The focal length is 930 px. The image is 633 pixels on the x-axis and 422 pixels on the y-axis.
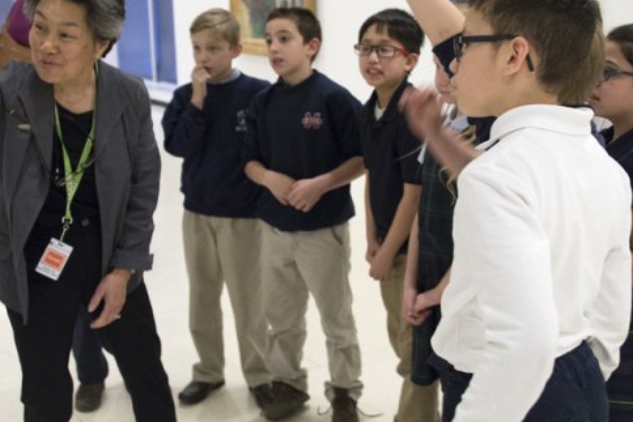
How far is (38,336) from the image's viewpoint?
2.52 metres

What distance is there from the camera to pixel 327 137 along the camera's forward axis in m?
3.23

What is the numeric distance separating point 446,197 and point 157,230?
413 cm

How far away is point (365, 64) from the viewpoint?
2949 millimetres

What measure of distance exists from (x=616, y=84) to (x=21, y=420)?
2.58 meters

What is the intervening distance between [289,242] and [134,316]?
784 millimetres

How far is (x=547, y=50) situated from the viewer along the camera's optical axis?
150cm

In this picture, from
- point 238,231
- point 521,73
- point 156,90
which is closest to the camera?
point 521,73

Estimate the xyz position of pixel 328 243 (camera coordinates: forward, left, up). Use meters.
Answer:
(3.32, -0.04, -0.12)

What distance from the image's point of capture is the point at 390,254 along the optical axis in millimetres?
2972

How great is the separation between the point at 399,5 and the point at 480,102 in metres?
6.25

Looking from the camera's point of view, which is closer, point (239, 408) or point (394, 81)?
point (394, 81)

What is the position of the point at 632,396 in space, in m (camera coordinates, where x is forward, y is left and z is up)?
(2.23, -0.74, -0.44)

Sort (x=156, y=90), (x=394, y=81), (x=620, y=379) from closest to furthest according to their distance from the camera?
(x=620, y=379)
(x=394, y=81)
(x=156, y=90)

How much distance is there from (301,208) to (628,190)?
5.52ft

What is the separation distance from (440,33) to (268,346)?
67.4 inches

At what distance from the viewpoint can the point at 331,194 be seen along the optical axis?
331 centimetres

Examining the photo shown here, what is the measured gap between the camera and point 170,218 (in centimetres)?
655

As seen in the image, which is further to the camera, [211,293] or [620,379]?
[211,293]

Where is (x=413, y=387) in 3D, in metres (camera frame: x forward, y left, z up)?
(3.00, -0.31, -0.56)

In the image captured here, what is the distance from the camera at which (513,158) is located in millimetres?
1442

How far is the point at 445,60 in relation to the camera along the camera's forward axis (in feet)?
7.46
